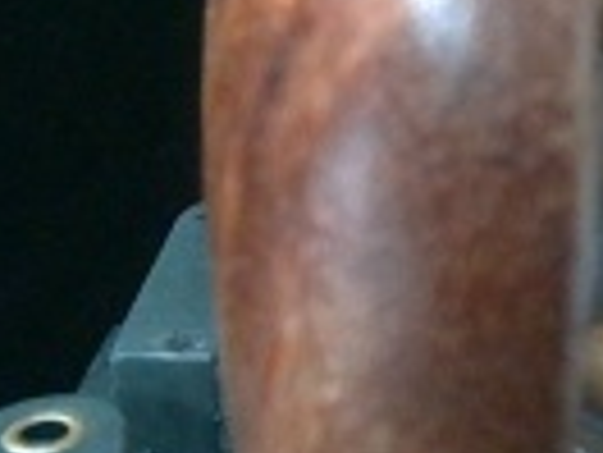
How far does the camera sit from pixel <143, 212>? I'd estimate 1.3 metres.
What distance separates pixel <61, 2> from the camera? It's roughly 1.2 metres from the lens.
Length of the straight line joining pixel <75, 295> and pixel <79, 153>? Roughly 0.2 metres in a straight line.
